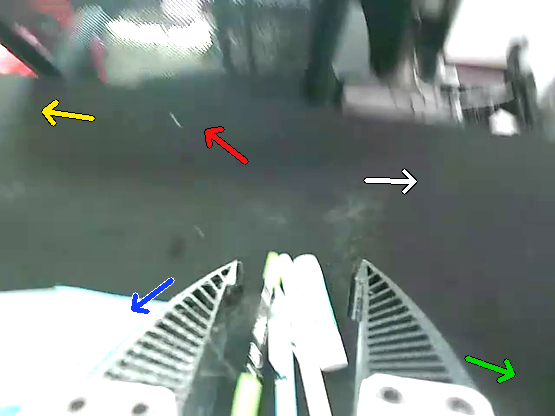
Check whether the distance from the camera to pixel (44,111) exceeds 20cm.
yes
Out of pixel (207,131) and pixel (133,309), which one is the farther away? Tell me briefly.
Pixel (207,131) lies farther out.
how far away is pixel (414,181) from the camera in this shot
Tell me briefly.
The camera is 35.7cm from pixel (414,181).
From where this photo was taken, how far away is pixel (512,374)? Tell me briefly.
It's roughly 26.8cm from the lens.
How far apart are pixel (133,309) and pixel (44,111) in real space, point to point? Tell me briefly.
Around 27.5cm, point to point.
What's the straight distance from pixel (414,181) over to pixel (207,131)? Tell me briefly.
Around 21.2cm.
